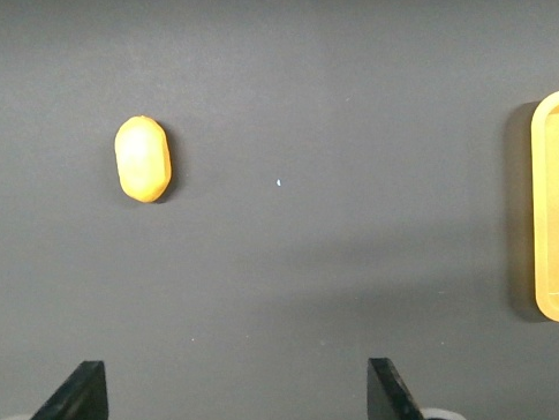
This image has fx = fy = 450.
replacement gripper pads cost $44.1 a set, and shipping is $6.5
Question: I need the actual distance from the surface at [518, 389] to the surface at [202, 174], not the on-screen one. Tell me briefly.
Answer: Around 476 millimetres, point to point.

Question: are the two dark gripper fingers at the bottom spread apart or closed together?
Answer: spread apart

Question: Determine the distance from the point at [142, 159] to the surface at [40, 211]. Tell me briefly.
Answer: Roughly 159 millimetres.

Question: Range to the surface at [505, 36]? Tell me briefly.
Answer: It's 510 millimetres away.

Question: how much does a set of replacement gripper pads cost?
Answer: a set of replacement gripper pads costs $44.1.

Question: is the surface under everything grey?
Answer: yes, it's grey

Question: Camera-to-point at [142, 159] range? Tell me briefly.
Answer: Approximately 470 millimetres.

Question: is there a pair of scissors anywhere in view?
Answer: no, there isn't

